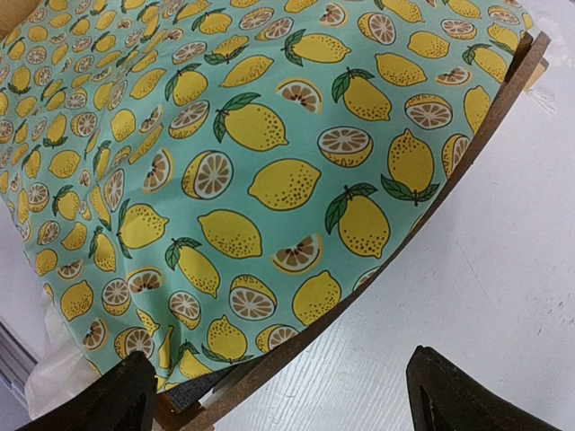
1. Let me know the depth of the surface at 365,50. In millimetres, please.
Depth: 125 mm.
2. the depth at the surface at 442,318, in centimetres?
Approximately 22.1 cm.
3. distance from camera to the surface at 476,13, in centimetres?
It's about 12.6 cm away.
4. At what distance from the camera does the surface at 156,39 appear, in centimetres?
The depth is 17.6 cm.
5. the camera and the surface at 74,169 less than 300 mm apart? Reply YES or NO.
YES
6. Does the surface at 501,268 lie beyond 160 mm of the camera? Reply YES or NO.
YES
